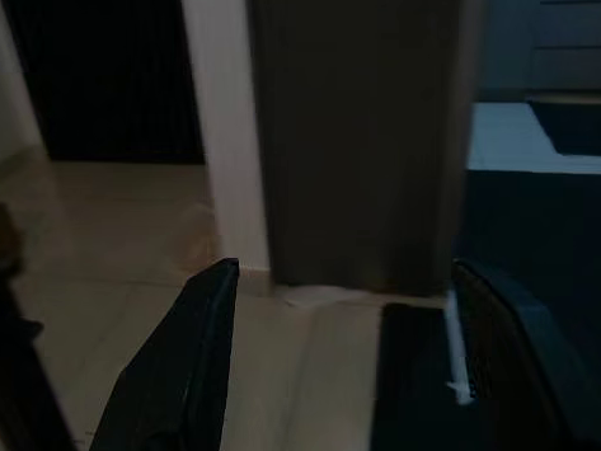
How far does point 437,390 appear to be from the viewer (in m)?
1.02

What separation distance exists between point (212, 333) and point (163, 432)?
0.062 feet

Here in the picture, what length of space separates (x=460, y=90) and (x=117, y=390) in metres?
1.04

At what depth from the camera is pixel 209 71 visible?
43.90 inches

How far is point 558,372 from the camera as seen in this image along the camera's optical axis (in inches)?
2.94

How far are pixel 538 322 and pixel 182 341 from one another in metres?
0.06

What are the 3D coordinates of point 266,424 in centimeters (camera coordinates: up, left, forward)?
(-36.9, 6.4, 96.8)

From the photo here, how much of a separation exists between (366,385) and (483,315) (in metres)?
0.99

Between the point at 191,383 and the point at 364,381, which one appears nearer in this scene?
the point at 191,383

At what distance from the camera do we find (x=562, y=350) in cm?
7.8

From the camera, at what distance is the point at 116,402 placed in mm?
72

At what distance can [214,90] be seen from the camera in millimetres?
1138

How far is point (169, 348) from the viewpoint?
7.9 centimetres

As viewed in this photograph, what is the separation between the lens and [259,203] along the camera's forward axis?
4.133 ft

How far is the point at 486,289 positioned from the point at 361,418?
3.114ft

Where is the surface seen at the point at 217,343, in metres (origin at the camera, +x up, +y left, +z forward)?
(-0.019, 0.014, 0.085)

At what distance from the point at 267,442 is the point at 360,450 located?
0.540ft

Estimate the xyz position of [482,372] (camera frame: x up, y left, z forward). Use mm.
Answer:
(-26, -32, 93)

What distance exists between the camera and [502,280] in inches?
3.77
